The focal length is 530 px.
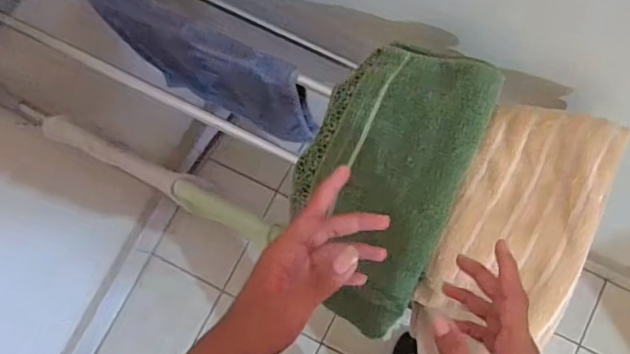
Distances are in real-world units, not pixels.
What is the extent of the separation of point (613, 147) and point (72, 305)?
118.0cm

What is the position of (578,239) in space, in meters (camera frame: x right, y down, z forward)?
(0.278, 0.066, 0.525)

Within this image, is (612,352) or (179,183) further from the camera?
(612,352)

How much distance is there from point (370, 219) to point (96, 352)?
1.22 metres

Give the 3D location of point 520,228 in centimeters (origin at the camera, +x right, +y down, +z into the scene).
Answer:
(22.4, 5.6, 54.9)

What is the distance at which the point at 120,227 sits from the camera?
1301 mm

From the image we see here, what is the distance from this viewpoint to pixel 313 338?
1.35 m

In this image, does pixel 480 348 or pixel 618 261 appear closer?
pixel 480 348

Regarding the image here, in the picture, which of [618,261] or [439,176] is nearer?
[439,176]

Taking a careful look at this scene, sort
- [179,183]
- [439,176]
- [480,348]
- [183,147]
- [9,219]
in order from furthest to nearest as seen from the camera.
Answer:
[183,147] → [9,219] → [179,183] → [439,176] → [480,348]

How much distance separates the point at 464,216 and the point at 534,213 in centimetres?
7.6

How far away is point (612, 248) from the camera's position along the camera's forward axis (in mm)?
1182

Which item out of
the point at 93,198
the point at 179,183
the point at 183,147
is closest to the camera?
the point at 179,183

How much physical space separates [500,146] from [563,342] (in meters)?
0.92

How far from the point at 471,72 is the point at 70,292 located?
1045mm

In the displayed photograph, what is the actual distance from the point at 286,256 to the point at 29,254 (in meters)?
0.87

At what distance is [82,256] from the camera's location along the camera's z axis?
1.23 m

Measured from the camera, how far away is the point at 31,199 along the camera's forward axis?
3.367 ft

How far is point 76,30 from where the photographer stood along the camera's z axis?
1.08 meters

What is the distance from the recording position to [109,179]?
118.4 centimetres

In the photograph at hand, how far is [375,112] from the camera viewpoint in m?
0.61

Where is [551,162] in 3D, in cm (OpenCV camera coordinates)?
(26.5, -1.7, 56.2)

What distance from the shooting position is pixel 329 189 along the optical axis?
1.349ft
